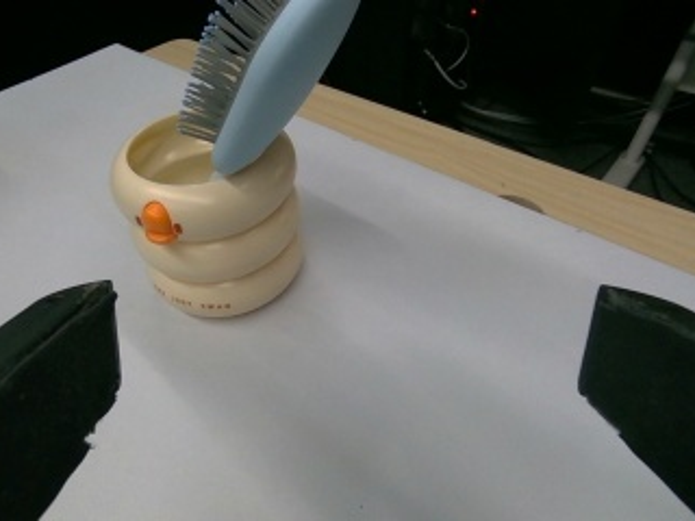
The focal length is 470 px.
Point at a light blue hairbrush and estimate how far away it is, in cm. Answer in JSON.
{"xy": [272, 37], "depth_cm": 15.6}
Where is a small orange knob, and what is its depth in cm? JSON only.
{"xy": [161, 231], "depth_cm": 23.4}
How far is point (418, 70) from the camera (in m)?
1.44
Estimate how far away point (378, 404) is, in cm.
25.0
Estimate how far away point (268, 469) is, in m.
0.23
